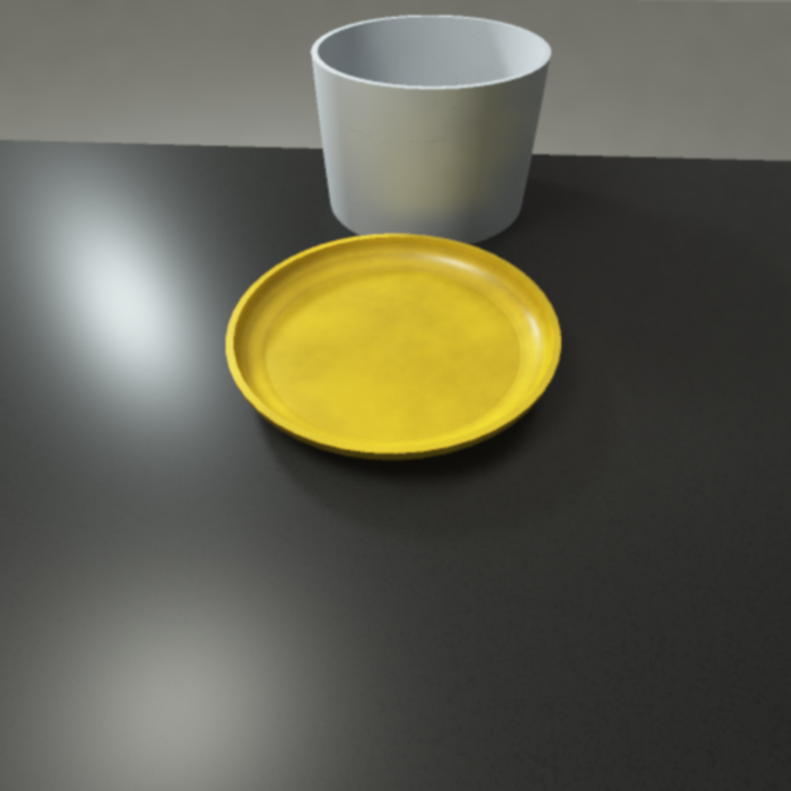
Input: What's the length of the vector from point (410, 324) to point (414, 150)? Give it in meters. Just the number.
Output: 0.118
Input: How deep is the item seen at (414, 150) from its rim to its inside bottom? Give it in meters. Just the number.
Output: 0.111
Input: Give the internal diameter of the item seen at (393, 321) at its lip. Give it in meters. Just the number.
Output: 0.188
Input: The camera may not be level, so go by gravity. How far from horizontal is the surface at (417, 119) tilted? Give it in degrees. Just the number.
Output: 89
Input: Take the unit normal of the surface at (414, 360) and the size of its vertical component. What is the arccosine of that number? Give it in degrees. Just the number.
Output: 0
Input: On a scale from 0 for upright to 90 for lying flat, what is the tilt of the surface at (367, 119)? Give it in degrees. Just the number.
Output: 1
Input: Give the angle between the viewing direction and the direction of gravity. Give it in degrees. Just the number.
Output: 43
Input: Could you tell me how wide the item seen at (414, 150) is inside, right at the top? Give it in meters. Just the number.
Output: 0.162
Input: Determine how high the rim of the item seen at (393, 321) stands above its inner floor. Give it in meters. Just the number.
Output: 0.017
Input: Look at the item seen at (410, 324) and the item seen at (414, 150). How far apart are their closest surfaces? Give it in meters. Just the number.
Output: 0.017
